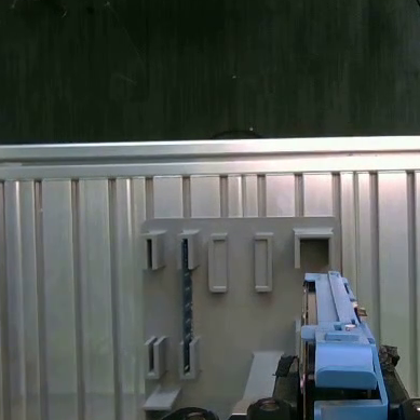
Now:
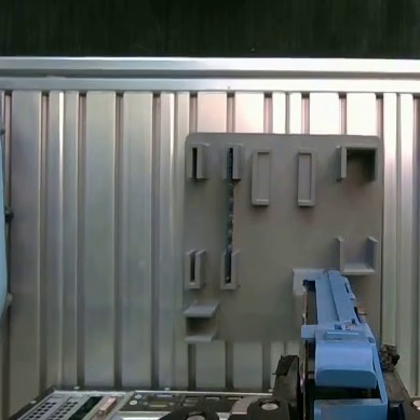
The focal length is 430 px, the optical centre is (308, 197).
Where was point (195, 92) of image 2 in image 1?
[151, 176]
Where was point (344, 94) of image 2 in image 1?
[301, 174]
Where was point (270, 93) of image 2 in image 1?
[226, 175]
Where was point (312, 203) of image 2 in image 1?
[269, 289]
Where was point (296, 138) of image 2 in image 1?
[252, 222]
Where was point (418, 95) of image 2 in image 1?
[375, 172]
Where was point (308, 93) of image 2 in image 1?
[264, 174]
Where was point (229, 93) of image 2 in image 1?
[184, 176]
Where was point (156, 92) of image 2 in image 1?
[111, 177]
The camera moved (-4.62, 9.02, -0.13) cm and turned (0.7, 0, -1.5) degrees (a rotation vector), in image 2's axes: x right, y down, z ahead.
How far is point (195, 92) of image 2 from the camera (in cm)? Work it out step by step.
Match in image 1: (151, 176)
Lens distortion: small
With the camera's turn undone = (151, 176) rotated by (-0.7, 0, 1.5) degrees = (152, 177)
Parallax in y = 177 - 92 = 85 px
Pixels from centre = 177 - 197 = -20 px
Depth = (focal length * move down - pixels from centre * move ahead) / parallax = (430 * 9.02 - (-20) * (-0.13)) / 85 = (3878.6 - 2.6) / 85 = 3876 / 85 = 45.6 cm
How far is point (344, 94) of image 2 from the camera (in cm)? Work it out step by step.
Match in image 1: (301, 174)
Lens distortion: small
With the camera's turn undone = (301, 174) rotated by (-0.7, 0, 1.5) degrees = (302, 179)
Parallax in y = 179 - 94 = 85 px
Pixels from centre = 179 - 197 = -18 px
Depth = (focal length * move down - pixels from centre * move ahead) / parallax = (430 * 9.02 - (-18) * (-0.13)) / 85 = (3878.6 - 2.34) / 85 = 3876.26 / 85 = 45.6 cm
